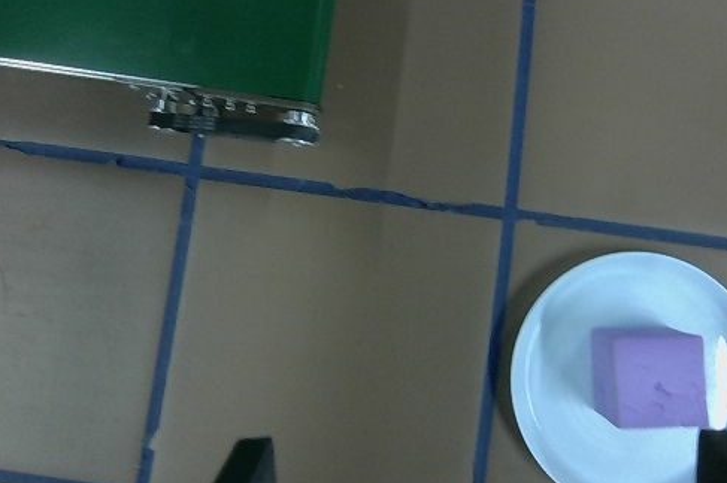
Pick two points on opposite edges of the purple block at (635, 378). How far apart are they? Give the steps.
True span ≈ 7.7 cm
Endpoints: (593, 378), (705, 378)
Span in pixels = 705 − 593 = 112 px
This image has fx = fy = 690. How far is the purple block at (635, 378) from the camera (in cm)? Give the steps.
Depth = focal length × true span / span in pixels = 690 × 7.7 / 112 = 47.4 cm
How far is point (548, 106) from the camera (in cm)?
53.4
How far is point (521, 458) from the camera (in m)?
0.51
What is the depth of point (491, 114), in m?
0.53
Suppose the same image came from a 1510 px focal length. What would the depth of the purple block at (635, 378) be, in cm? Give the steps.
Depth = focal length × true span / span in pixels = 1510 × 7.7 / 112 = 103.8 cm
